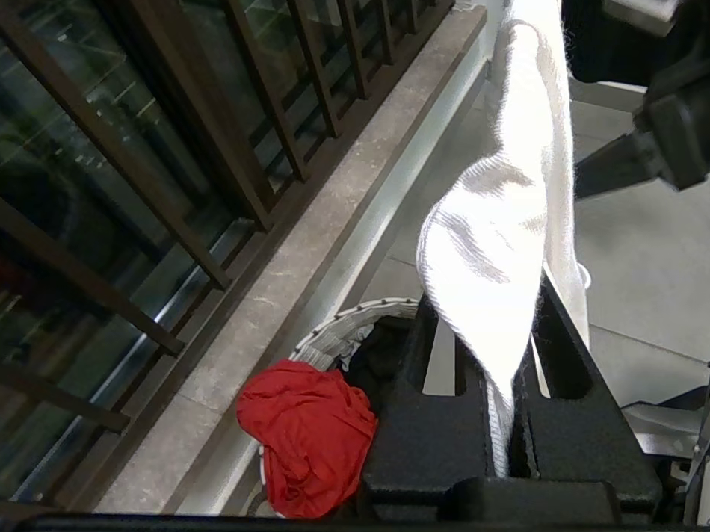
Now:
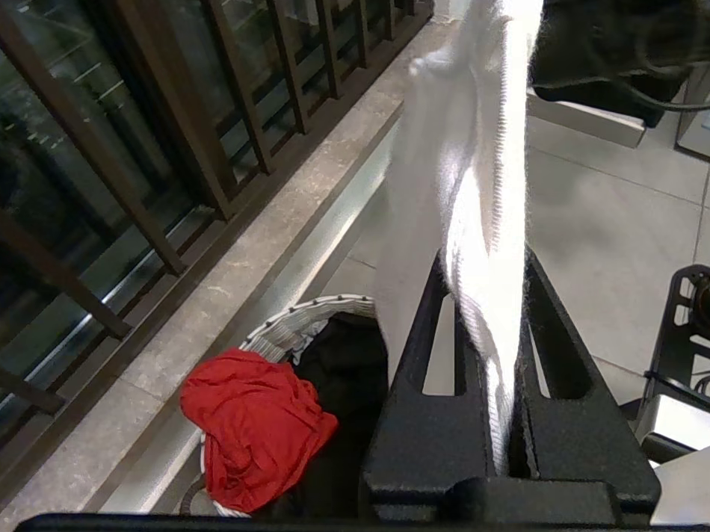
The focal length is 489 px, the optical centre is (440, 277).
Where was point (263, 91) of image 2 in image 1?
[292, 97]
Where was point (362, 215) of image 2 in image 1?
[398, 213]
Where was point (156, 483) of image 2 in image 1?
[219, 492]
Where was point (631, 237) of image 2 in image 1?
[677, 215]
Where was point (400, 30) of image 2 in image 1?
[422, 22]
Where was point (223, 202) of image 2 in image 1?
[262, 213]
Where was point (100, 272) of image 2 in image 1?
[150, 291]
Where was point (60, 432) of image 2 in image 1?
[127, 449]
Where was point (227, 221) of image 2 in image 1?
[267, 232]
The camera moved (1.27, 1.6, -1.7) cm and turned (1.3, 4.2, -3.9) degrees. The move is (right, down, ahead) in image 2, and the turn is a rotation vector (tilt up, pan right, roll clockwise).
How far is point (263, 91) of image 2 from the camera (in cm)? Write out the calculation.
In image 1: (292, 97)
Lens distortion: small
With the camera's turn undone = (292, 97) rotated by (-1.3, -4.2, 3.9) degrees = (266, 94)
Shift in x = 266 - 263 = 3 px, too small to triangulate
Estimated depth ≈ 96.1 cm
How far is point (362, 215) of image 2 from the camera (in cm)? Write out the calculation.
In image 1: (398, 213)
Lens distortion: small
With the camera's turn undone = (398, 213) rotated by (-1.3, -4.2, 3.9) degrees = (366, 220)
Shift in y = 220 - 215 = 5 px, too small to triangulate
Estimated depth ≈ 129.4 cm
